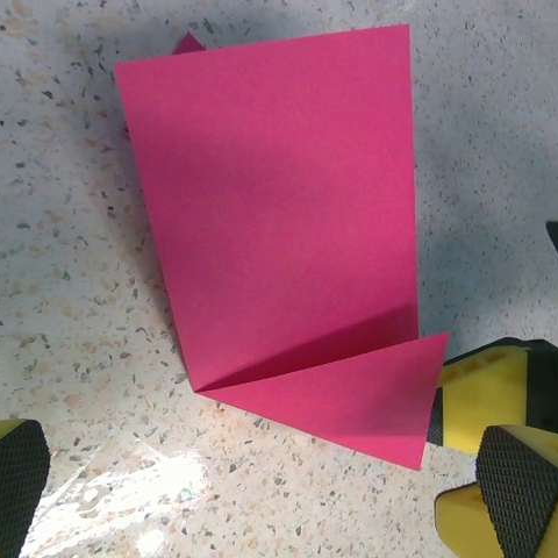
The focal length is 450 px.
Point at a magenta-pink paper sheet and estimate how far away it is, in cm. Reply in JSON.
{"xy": [279, 209], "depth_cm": 14.0}
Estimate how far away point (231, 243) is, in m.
0.14
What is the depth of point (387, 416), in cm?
17.8
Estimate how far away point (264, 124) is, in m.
0.13
